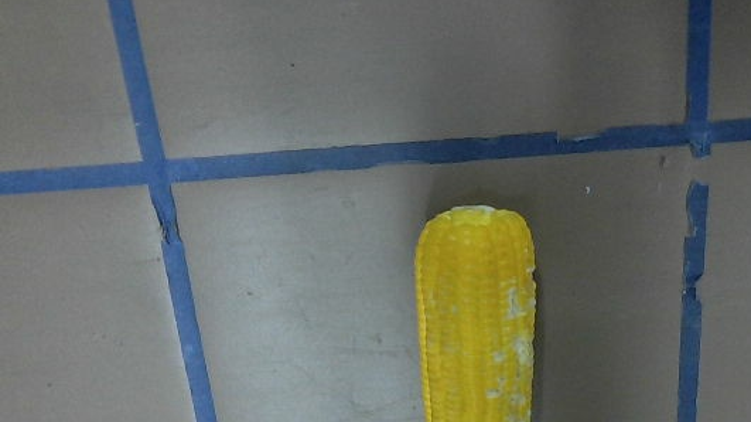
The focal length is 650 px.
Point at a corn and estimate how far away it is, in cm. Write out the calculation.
Location: (475, 249)
Opposite edges: (423, 392), (531, 392)
Span in pixels = 531 - 423 = 108 px
True span ≈ 4.7 cm
Depth = focal length * true span / span in pixels = 650 * 4.7 / 108 = 28.3 cm
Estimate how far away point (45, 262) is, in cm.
29.7
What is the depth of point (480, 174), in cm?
29.1
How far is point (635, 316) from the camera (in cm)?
31.5
